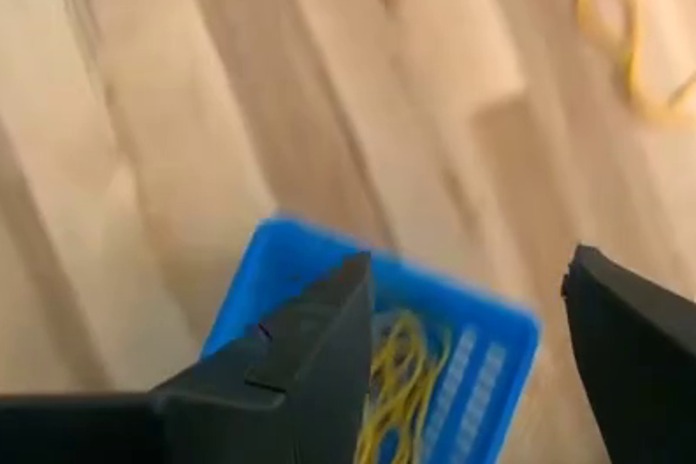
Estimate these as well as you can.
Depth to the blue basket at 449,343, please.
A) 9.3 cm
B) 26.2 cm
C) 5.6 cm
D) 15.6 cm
B) 26.2 cm
